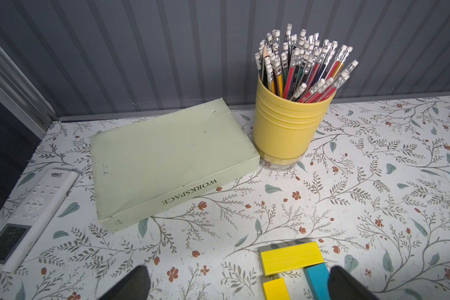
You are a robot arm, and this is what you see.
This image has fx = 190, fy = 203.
Lateral offset, tool tip to the yellow pencil cup?
Right: 7.5 cm
Distance from the jaw tips to the pale green book along the approach axis?
24.5 cm
How far does the hand need to go straight ahead to be even with the yellow pencil cup?
21.7 cm
Please find the distance between the white remote and the gripper's fingertips.
38.3 cm
In the wrist cam view, is the yellow pencil cup up or down from where the gripper points, and by how much?
Up: 0.5 cm
